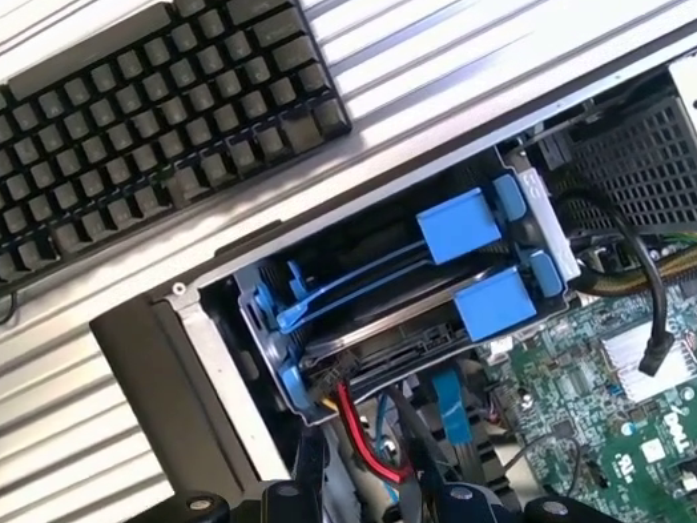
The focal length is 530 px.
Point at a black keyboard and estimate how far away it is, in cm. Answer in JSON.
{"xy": [204, 92], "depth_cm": 31.6}
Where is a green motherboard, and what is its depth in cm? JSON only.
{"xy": [557, 382], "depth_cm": 32.9}
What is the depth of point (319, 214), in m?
0.185
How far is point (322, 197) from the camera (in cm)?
34.9
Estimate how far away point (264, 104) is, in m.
0.311
